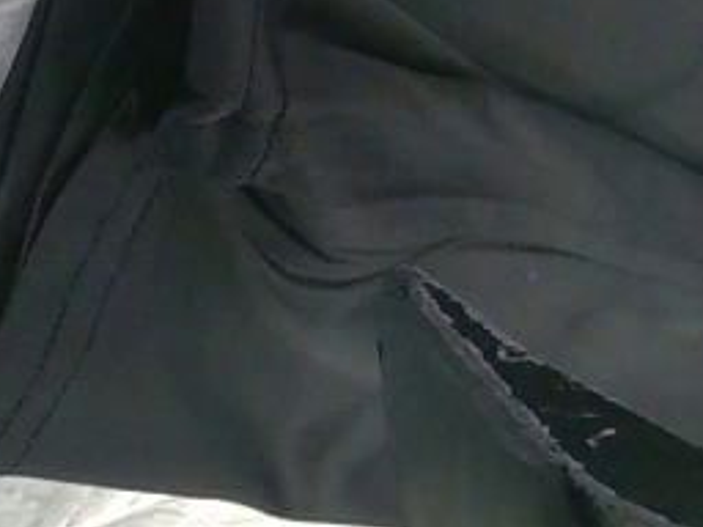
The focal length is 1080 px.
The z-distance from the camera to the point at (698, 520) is 0.07 m.
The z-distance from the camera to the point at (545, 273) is 0.23 m.
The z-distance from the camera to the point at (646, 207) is 0.24 m.
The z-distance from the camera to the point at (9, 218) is 0.19 m.
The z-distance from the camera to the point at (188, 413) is 0.23 m.
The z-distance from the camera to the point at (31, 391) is 0.20 m.
